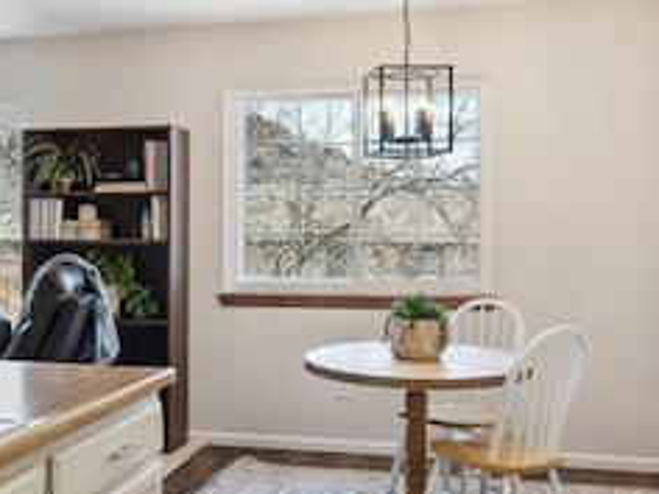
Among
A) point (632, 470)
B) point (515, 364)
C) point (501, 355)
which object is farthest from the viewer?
point (632, 470)

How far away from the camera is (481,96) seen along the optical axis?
4727 millimetres

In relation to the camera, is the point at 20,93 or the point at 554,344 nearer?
the point at 554,344

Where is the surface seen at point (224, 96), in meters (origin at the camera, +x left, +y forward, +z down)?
(0.62, 4.99, -0.88)

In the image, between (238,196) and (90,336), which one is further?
(238,196)

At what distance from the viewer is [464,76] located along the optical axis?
15.5ft

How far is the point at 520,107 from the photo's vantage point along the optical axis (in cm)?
468

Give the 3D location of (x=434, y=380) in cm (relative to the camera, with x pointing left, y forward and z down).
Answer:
(-36, 313, 47)

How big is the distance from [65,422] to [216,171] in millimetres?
3349

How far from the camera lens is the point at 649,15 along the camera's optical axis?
4.55 meters

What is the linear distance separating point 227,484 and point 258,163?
6.04ft

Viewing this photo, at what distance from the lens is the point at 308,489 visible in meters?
4.15

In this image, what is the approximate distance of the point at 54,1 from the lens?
173 inches

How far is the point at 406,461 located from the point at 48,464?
2225mm

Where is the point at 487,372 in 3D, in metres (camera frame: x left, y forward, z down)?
(-0.56, 3.23, 0.45)

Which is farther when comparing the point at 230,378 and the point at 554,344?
the point at 230,378

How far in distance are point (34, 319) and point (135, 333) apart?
116cm

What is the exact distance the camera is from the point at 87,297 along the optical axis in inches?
156

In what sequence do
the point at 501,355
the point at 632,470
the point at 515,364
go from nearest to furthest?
the point at 515,364 → the point at 501,355 → the point at 632,470

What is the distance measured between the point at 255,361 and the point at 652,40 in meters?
2.71

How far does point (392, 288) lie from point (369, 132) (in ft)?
2.91

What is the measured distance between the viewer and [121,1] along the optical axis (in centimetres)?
441

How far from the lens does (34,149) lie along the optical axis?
5074 mm
